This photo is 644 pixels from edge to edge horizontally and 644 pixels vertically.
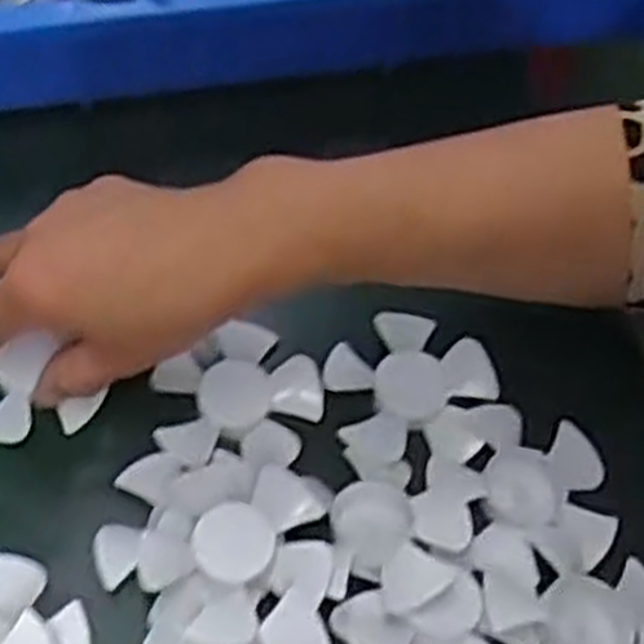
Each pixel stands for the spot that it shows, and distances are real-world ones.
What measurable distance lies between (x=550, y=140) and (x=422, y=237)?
6.4cm

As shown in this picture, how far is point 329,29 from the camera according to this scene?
49.6cm

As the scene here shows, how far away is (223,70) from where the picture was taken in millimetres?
518

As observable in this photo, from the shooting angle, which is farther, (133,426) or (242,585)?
(133,426)

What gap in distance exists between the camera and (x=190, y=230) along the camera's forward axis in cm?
37.4

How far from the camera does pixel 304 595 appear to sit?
1.257 ft

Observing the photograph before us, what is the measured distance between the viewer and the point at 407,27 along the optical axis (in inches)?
20.05

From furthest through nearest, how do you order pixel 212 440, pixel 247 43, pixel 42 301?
pixel 247 43 → pixel 212 440 → pixel 42 301

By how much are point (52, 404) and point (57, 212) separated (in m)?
0.088

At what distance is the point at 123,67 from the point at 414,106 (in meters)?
0.165

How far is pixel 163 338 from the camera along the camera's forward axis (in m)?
0.384

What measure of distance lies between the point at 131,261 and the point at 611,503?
8.51 inches

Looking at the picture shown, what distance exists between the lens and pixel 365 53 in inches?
20.56

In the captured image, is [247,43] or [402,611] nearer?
[402,611]

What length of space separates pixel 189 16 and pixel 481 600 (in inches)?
11.08

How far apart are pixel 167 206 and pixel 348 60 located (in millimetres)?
183

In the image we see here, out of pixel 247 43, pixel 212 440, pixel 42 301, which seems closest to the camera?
pixel 42 301

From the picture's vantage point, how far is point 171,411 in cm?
43.7

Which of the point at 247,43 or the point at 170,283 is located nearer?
the point at 170,283

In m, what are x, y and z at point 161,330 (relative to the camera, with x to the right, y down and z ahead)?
(-0.061, 0.003, 0.382)

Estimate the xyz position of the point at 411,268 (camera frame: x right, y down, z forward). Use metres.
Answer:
(0.034, -0.021, 0.404)

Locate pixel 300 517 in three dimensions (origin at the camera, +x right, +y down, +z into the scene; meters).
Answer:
(-0.009, 0.076, 0.411)

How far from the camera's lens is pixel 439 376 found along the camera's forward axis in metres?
0.458
